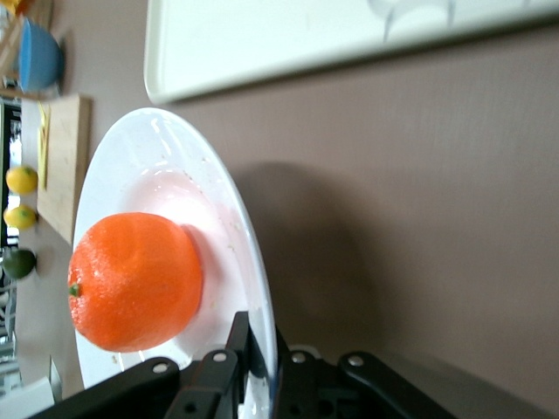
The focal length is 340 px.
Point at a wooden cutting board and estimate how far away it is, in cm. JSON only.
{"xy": [71, 113], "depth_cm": 57.5}
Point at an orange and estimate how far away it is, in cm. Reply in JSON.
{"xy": [134, 272], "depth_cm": 15.8}
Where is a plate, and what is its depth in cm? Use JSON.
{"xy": [154, 165], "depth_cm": 19.8}
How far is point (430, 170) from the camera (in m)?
0.152
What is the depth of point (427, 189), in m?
0.153
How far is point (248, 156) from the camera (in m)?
0.246
